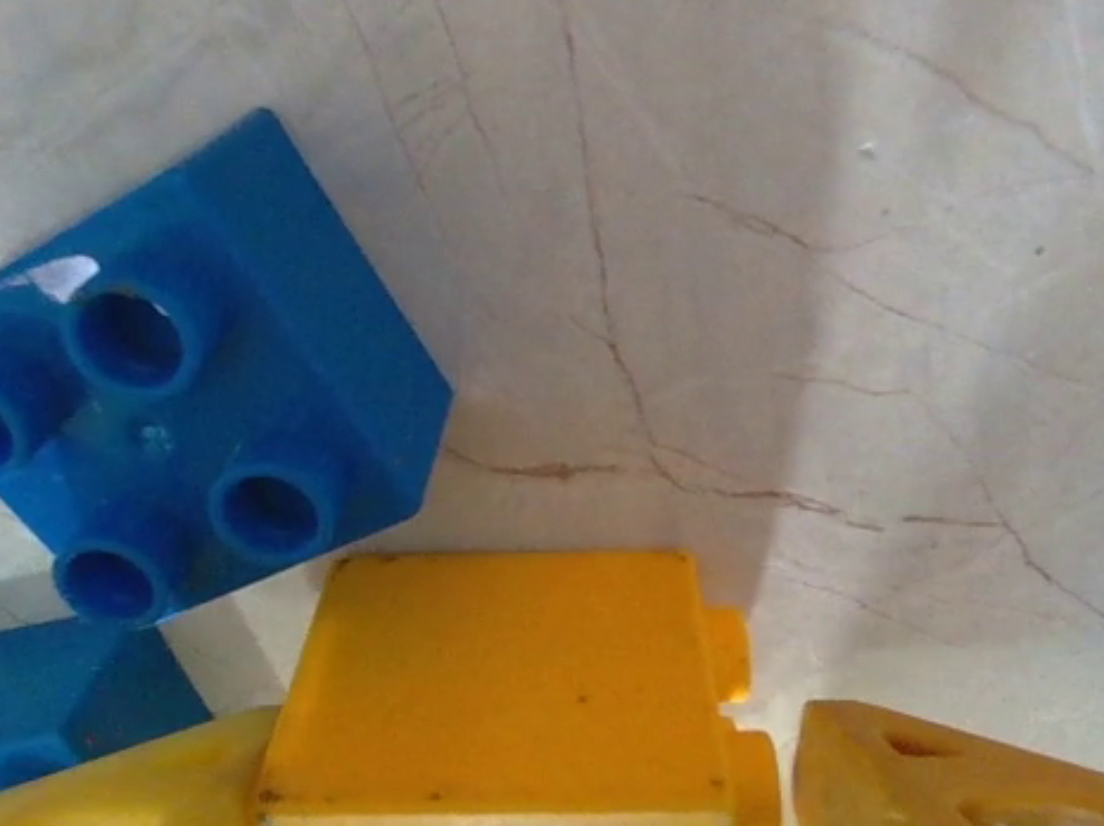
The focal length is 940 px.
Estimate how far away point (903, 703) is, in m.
0.107
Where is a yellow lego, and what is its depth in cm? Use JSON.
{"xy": [511, 782], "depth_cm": 7.3}
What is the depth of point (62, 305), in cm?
6.5
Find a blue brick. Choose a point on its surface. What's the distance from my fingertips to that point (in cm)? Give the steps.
Where the fingertips would meet: at (554, 756), depth ≈ 9.3 cm
Blue brick: at (195, 390), depth ≈ 6.8 cm
Ahead = object depth - fingertip depth = 6.8 - 9.3 = -2.5 cm
Right of the fingertips ≈ -2.7 cm
Down from the fingertips ≈ -3.6 cm
Straight-line distance = √(ahead² + right² + down²) = √((-2.5)² + (-2.7)² + (-3.6)²) = 5.1 cm
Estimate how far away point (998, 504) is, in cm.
9.3
